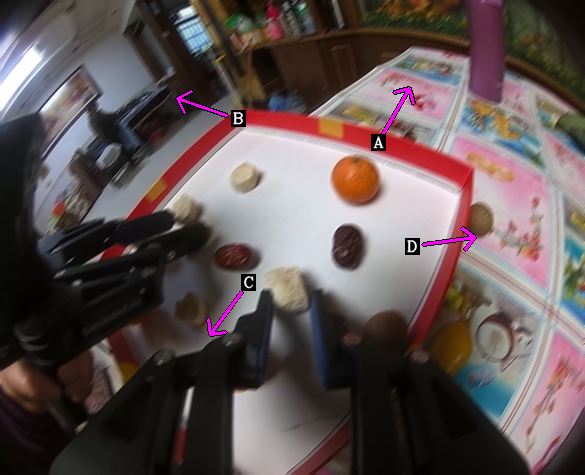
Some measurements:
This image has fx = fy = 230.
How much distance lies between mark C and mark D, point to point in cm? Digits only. 19.4
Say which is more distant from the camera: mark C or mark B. mark B
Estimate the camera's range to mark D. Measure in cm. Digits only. 11.9
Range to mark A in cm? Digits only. 23.6
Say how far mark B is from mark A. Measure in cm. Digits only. 375.3
